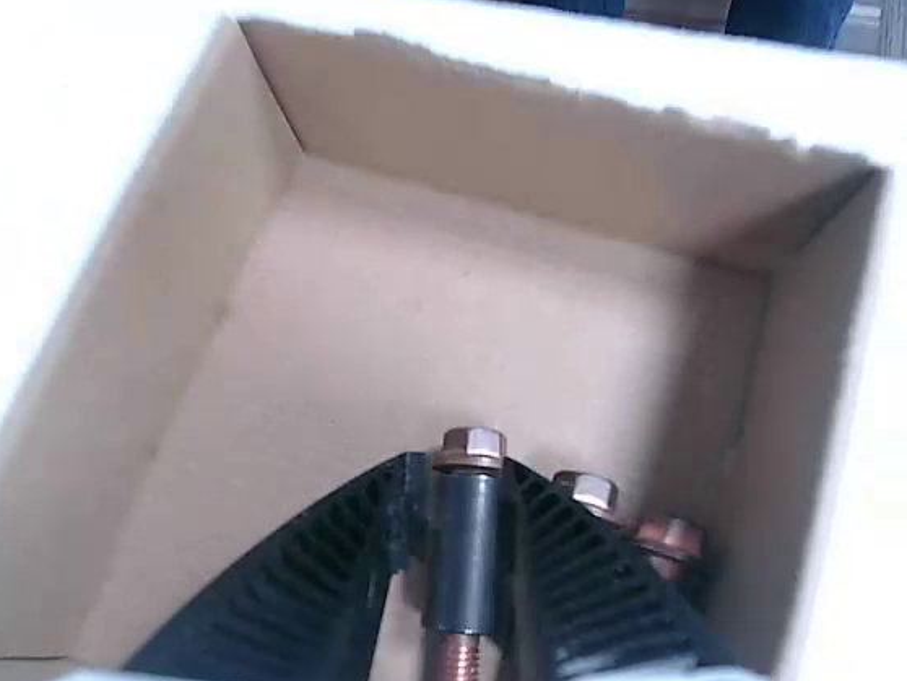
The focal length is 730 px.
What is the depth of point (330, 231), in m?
0.208
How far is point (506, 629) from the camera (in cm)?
15.7
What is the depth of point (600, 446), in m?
0.183
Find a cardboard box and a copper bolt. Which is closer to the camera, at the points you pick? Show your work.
Cardboard box: at (475, 130), depth ≈ 18.1 cm
Copper bolt: at (470, 449), depth ≈ 14.8 cm
Depths: 14.8 < 18.1
Closer to the camera: copper bolt
